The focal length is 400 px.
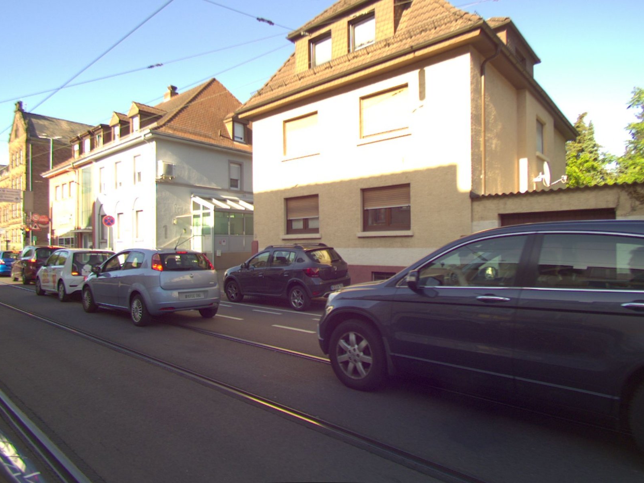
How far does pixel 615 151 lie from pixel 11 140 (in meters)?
78.3

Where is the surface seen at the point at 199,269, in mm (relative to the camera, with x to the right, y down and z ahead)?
(-2425, 550, 7923)

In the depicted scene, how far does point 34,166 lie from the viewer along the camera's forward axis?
58.9 metres

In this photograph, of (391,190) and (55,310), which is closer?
(55,310)

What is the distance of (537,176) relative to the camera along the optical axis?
48.0 ft

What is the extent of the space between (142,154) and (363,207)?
1587 cm

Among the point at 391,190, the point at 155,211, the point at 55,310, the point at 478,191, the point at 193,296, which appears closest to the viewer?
the point at 193,296

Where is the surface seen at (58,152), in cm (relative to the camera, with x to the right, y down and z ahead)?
(-4051, -1328, 6115)

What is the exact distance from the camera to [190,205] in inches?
938

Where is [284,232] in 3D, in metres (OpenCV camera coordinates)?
(-1.43, -0.36, 15.48)

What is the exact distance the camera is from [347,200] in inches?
527

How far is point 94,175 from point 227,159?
10053 mm

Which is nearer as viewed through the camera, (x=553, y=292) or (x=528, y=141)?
(x=553, y=292)

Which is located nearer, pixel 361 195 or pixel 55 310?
pixel 55 310

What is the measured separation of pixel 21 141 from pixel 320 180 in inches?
2547

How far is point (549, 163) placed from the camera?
16.3 m

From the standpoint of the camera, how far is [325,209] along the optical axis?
1403cm

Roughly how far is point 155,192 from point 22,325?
15.6 metres

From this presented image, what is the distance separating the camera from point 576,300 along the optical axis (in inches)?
112

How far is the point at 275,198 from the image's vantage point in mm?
15682

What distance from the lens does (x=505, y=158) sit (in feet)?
42.7

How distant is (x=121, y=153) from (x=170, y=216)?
583cm

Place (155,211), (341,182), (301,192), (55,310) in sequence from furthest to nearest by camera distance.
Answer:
1. (155,211)
2. (301,192)
3. (341,182)
4. (55,310)
